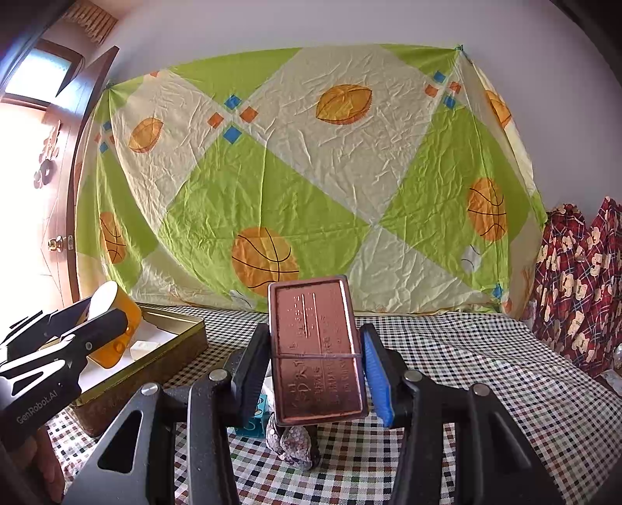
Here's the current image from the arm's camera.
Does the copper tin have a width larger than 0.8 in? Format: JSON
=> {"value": true}
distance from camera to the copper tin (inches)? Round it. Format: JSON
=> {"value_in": 4}
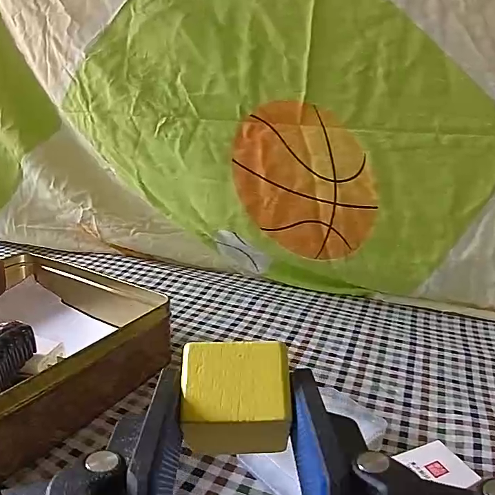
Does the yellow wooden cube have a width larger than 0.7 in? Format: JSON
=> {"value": true}
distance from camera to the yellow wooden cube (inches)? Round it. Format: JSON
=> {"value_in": 4}
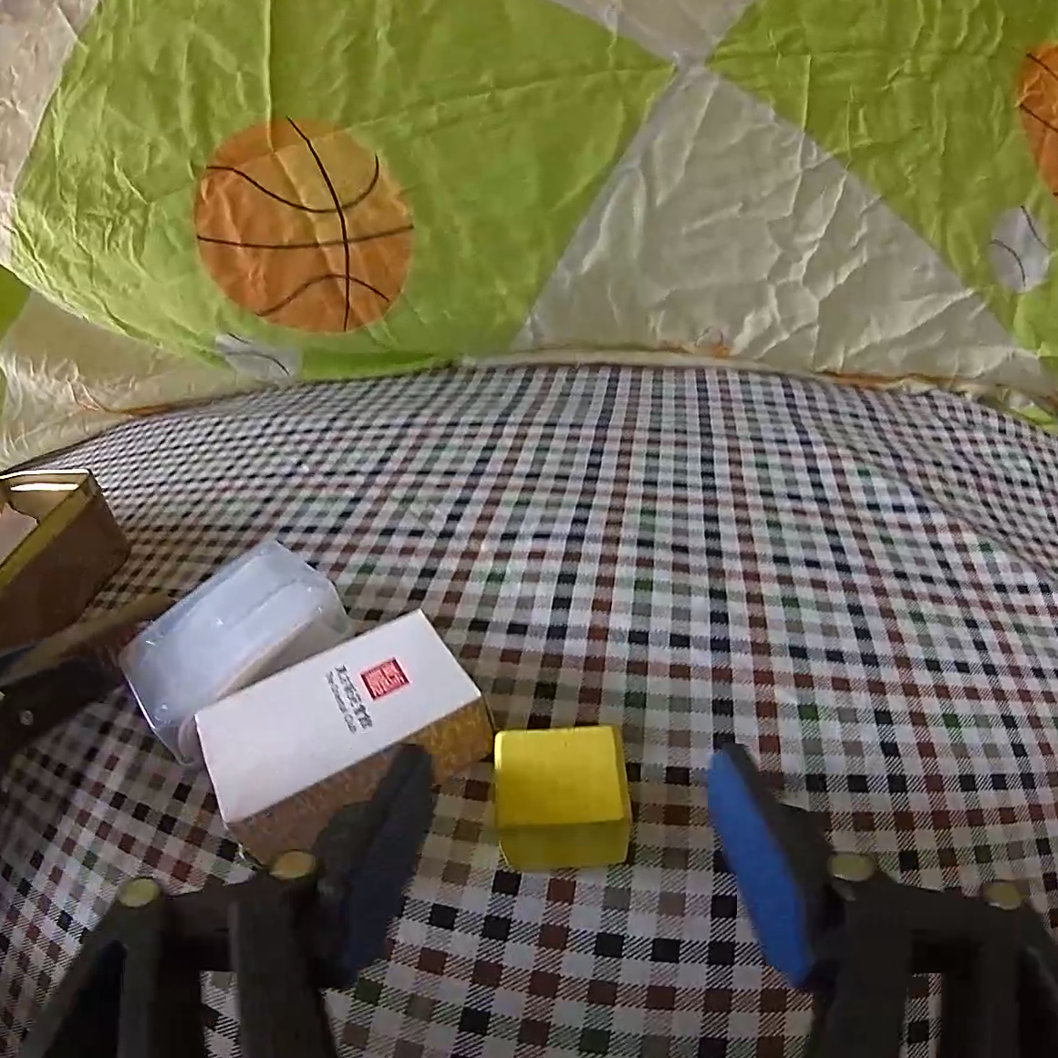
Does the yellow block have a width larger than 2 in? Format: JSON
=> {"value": false}
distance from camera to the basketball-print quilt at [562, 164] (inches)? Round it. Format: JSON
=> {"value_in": 9}
